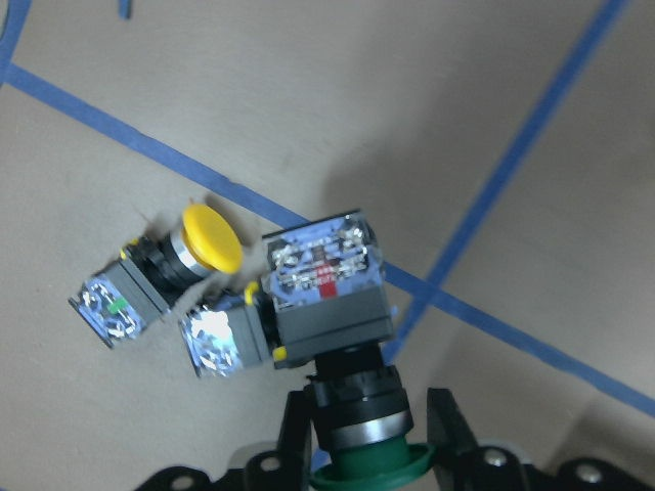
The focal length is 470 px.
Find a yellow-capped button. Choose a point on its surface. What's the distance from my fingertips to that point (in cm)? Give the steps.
Where the fingertips would meet: pixel (366, 417), depth ≈ 16.0 cm
Yellow-capped button: pixel (212, 242), depth ≈ 22.8 cm
Forward = object depth - fingertip depth = 22.8 - 16.0 = 6.8 cm
Right of the fingertips ≈ -6.9 cm
Down from the fingertips ≈ -5.9 cm
Total distance = √(forward² + right² + down²) = √(6.8² + (-6.9)² + (-5.9)²) = 11.3 cm
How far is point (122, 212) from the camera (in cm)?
25.5
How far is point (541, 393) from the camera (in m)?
0.286
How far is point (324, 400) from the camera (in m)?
0.137
